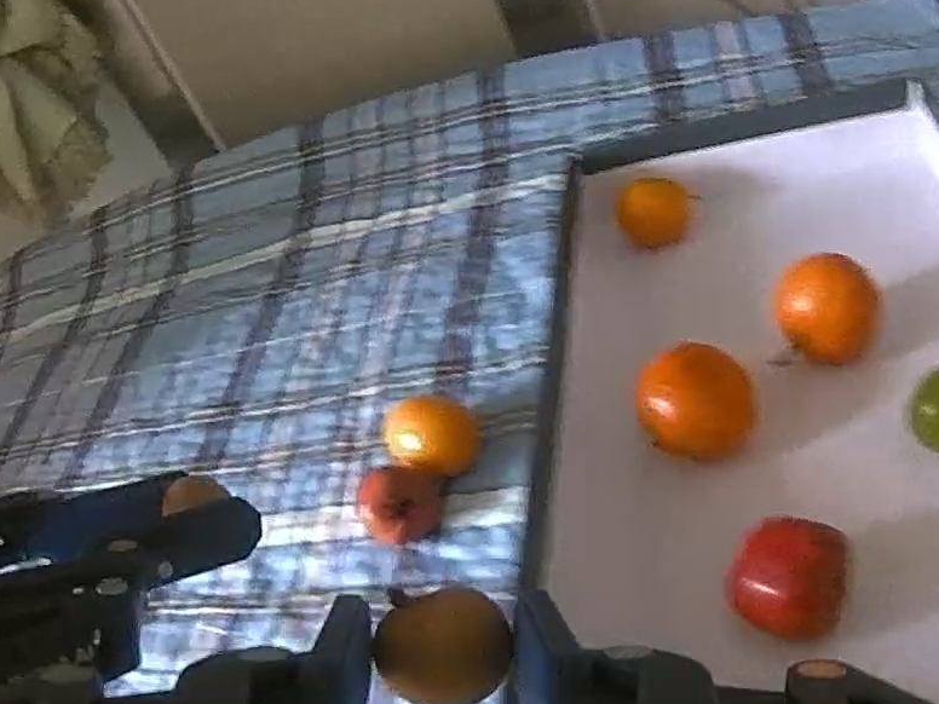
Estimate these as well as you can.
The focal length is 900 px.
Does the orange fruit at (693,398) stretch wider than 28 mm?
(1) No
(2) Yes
2
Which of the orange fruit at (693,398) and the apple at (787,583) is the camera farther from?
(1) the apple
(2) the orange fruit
2
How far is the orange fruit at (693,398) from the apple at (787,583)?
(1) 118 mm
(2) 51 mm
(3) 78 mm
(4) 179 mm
3
